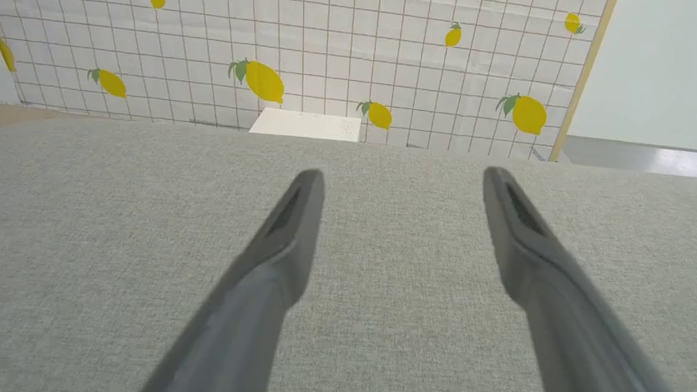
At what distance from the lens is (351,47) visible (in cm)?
83.7

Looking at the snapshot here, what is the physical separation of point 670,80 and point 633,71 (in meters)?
0.11

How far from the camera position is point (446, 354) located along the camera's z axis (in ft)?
0.74

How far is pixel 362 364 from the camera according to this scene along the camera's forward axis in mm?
220

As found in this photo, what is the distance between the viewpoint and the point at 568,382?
6.9 centimetres

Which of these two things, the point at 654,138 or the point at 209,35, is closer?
the point at 209,35

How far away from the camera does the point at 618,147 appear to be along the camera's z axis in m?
1.11

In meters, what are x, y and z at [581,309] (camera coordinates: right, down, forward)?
(0.044, 0.021, 0.075)

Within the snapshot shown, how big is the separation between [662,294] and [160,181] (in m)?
0.38

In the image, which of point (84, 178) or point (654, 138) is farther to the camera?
point (654, 138)

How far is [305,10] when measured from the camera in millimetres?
801

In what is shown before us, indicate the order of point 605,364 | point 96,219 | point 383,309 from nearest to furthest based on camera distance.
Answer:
point 605,364, point 383,309, point 96,219

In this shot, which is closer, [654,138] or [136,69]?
[136,69]

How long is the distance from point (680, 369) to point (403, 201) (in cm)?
20.7

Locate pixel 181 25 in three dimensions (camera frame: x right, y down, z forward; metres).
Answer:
(-0.347, -0.355, 0.846)

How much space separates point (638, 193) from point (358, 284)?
0.30 m

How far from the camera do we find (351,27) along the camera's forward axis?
2.667 feet

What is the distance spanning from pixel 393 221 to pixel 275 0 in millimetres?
659

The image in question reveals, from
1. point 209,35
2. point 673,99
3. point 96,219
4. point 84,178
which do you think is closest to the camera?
point 96,219

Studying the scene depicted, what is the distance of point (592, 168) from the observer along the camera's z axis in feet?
1.35

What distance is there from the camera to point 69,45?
2.946ft

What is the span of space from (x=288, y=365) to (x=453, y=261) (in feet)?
0.42

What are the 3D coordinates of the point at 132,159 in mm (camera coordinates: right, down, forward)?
(-187, -33, 370)
